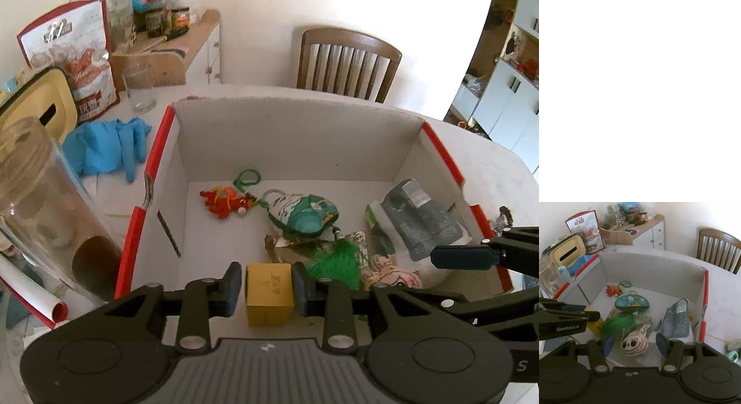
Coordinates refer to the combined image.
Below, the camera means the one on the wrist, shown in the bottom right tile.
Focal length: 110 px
| lens-to-plush face toy @ 633,344 distance | 16.9 cm |
| farthest of pixel 675,349 and pixel 663,239 | pixel 663,239 |
| pixel 628,247 compared to pixel 700,310, nearer | pixel 700,310 |
| camera distance difference pixel 657,277 vs pixel 696,369 | 22.2 cm |
| pixel 668,293 depth | 29.4 cm |
